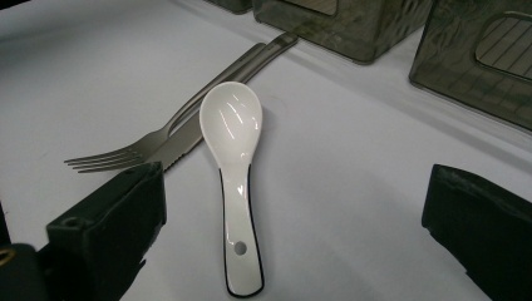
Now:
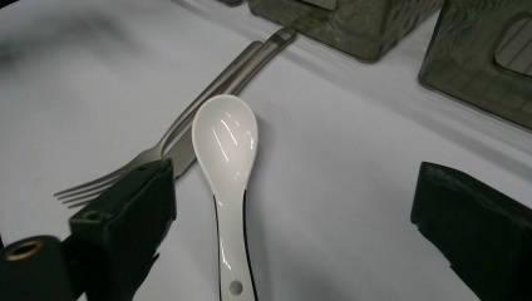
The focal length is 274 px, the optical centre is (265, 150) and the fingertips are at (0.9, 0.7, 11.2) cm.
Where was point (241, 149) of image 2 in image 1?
[247, 129]
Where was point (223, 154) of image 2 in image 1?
[229, 133]
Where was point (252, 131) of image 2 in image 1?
[257, 114]
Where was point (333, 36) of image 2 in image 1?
[331, 41]
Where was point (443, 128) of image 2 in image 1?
[432, 120]
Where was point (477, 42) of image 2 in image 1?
[461, 46]
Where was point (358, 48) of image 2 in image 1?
[354, 51]
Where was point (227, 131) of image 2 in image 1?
[234, 112]
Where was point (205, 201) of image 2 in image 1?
[210, 176]
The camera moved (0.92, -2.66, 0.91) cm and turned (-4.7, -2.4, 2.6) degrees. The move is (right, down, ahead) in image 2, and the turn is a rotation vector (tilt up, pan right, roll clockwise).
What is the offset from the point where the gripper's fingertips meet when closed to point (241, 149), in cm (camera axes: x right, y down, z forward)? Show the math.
Match in image 1: (247, 129)
Lens distortion: small
Corrected for the turn = (247, 129) rotated by (4.7, 2.4, -2.6) degrees = (257, 107)
Parallax in y = 107 - 149 = -42 px
Pixels from centre = 107 - 150 = -43 px
Depth = (focal length · move down - pixels from centre · move ahead) / parallax = (274 · (-2.66) - (-43) · 0.91) / (-42) = (-728.84 - (-39.13)) / (-42) = -689.71 / (-42) = 16.4 cm
Right of the camera = (x - centre x) · depth / focal length = (241 - 265) · 16.4 / 274 = -1.4 cm
Down from the camera = (y - centre y) · depth / focal length = (149 - 150) · 16.4 / 274 = -0.1 cm
Offset = (right, down, depth) - fingertips = (-1.4, -0.1, 16.4) - (0.9, 0.7, 11.2) = (-2.3, -0.8, 5.2) cm
Is that point where the fingertips would close? no
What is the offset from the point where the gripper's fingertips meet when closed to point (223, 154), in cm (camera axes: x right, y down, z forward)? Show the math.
Match in image 1: (229, 133)
Lens distortion: small
Corrected for the turn = (229, 133) rotated by (4.7, 2.4, -2.6) degrees = (239, 112)
Parallax in y = 112 - 154 = -42 px
Pixels from centre = 112 - 150 = -38 px
Depth = (focal length · move down - pixels from centre · move ahead) / parallax = (274 · (-2.66) - (-38) · 0.91) / (-42) = (-728.84 - (-34.58)) / (-42) = -694.26 / (-42) = 16.5 cm
Right of the camera = (x - centre x) · depth / focal length = (223 - 265) · 16.5 / 274 = -2.5 cm
Down from the camera = (y - centre y) · depth / focal length = (154 - 150) · 16.5 / 274 = 0.2 cm
Offset = (right, down, depth) - fingertips = (-2.5, 0.2, 16.5) - (0.9, 0.7, 11.2) = (-3.4, -0.5, 5.3) cm
Is that point where the fingertips would close? no
